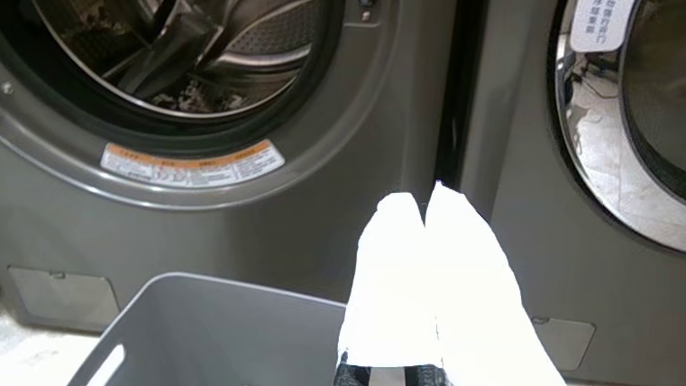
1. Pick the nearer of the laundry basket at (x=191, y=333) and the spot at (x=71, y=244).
the laundry basket at (x=191, y=333)
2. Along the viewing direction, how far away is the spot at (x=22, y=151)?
77.2 centimeters
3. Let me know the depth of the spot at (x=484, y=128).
69.7 centimeters
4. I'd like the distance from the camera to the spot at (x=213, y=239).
82.6 centimeters
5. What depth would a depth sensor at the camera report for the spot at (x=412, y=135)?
72.3 centimeters
